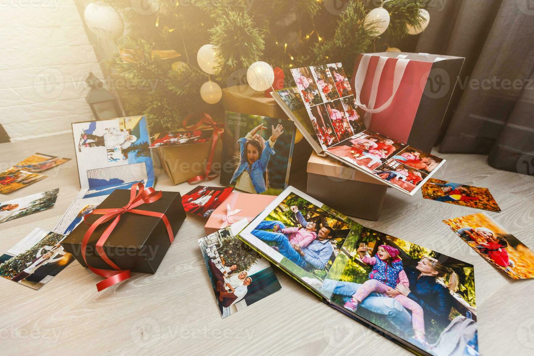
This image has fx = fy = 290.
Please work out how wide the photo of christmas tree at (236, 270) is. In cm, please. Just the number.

9.2

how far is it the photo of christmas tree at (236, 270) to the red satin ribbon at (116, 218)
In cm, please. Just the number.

22.5

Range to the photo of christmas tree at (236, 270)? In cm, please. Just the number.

47.9

